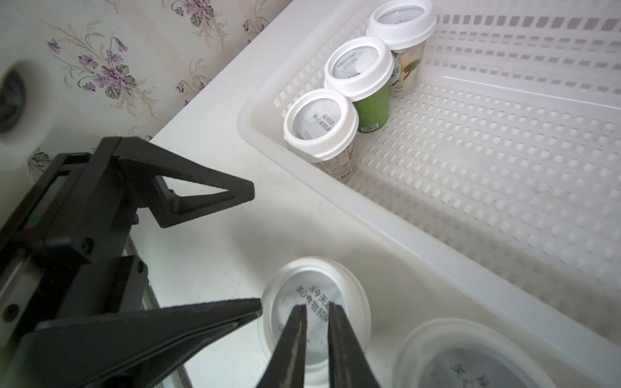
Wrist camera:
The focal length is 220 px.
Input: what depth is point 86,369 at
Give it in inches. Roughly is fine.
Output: 3 in
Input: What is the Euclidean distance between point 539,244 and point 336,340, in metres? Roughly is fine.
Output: 0.20 m
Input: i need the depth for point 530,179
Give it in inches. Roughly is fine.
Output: 8 in
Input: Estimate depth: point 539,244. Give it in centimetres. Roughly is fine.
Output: 17 cm
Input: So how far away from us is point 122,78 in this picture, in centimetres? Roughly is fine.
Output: 45 cm
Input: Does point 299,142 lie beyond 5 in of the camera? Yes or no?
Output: yes
